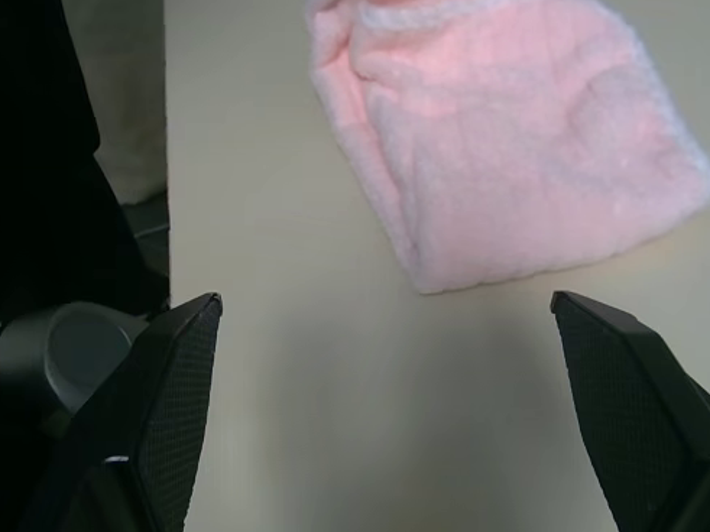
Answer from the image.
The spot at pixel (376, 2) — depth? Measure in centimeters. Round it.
Somewhere near 31 centimeters.
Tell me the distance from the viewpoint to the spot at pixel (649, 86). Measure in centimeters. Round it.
Roughly 24 centimeters.
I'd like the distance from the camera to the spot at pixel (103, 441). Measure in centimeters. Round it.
Its depth is about 8 centimeters.
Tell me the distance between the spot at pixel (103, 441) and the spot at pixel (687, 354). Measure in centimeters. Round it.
Best guess: 19 centimeters.
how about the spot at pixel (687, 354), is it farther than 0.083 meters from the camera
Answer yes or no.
Yes.
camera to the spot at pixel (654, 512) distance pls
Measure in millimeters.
85 millimeters, roughly.
